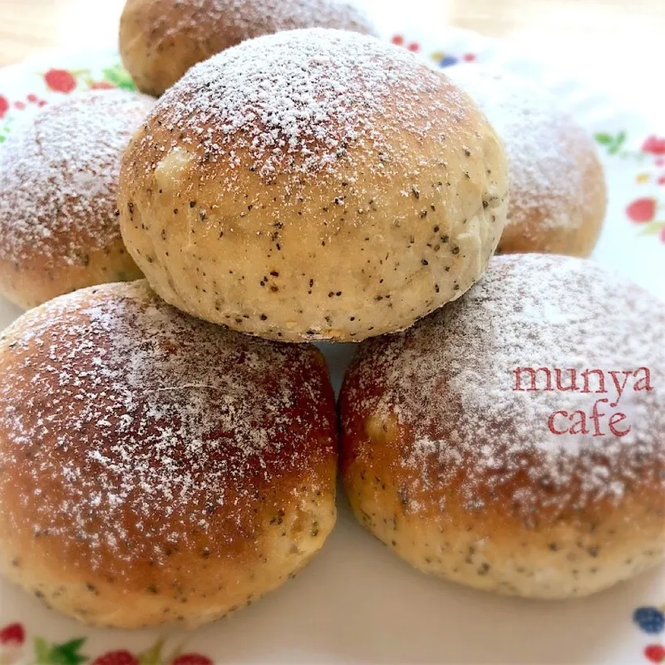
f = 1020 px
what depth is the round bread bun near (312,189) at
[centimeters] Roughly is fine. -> 21
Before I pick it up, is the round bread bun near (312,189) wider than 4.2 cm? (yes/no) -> yes
